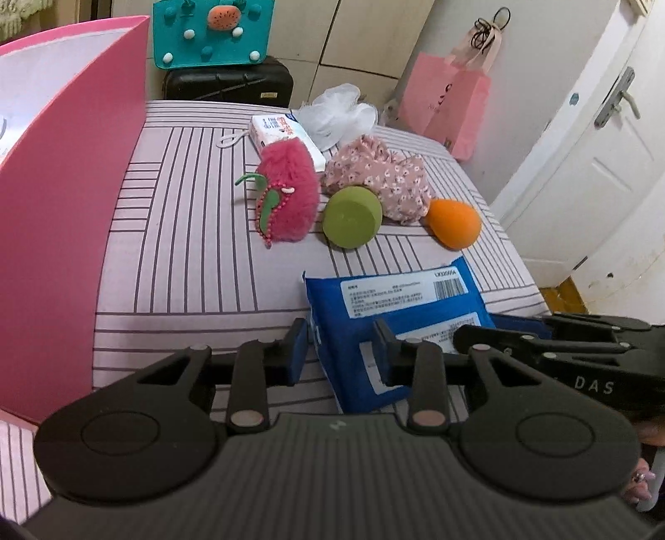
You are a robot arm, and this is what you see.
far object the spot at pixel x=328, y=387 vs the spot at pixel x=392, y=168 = the spot at pixel x=392, y=168
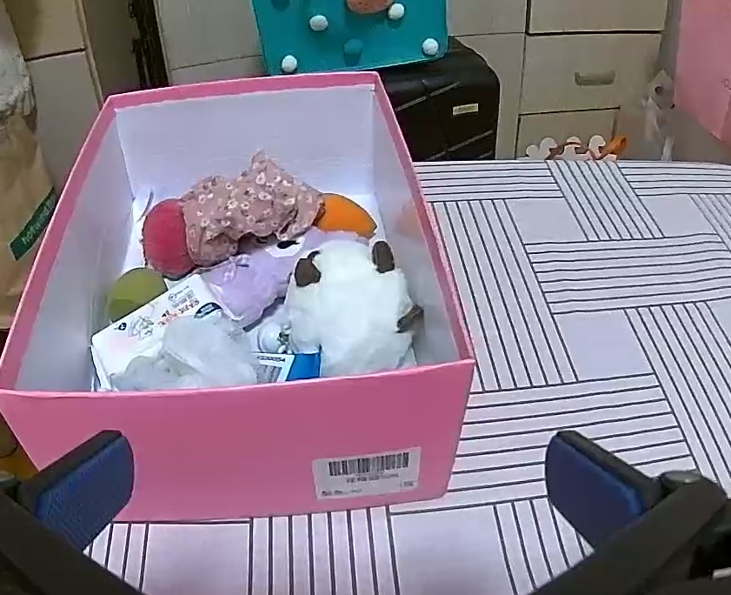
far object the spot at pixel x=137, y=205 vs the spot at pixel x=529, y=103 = the spot at pixel x=529, y=103
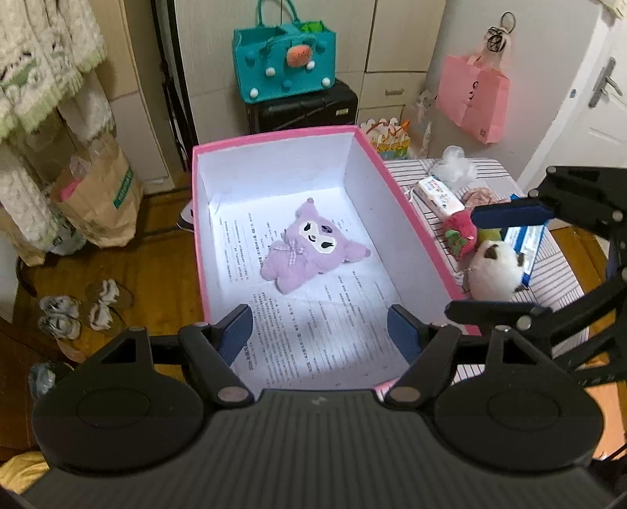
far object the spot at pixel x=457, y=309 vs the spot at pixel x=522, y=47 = the spot at pixel x=522, y=47
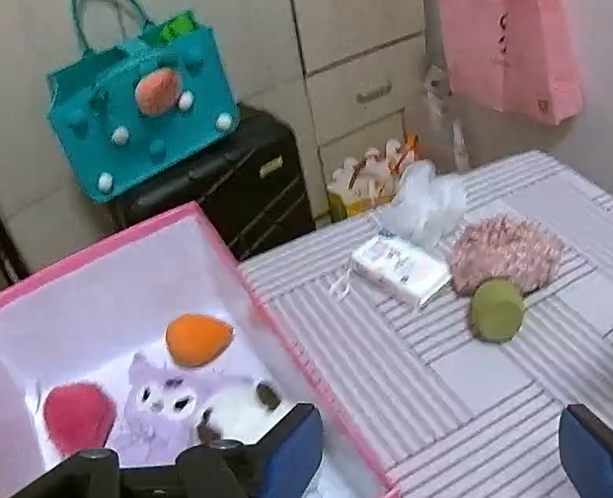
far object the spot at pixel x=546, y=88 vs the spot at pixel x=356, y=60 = the spot at pixel x=356, y=60
